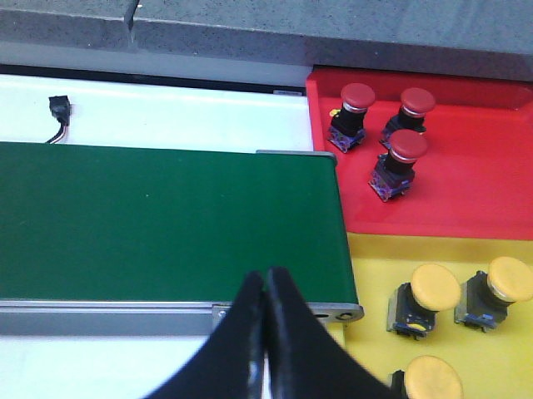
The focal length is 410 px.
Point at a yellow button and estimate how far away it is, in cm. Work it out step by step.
Position in the image: (435, 287)
Opposite edges: (411, 287), (460, 287)
Apparent size = 460 − 411 = 49 px
Actual size ≈ 3.6 cm
Depth = focal length × actual size ÷ apparent size = 410 × 3.6 ÷ 49 = 30.1 cm
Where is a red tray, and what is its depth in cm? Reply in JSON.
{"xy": [470, 190], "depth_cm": 47.3}
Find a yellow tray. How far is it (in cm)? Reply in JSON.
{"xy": [493, 362], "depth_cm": 35.6}
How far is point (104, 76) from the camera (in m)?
0.543
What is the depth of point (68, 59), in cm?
52.0
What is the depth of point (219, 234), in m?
0.335
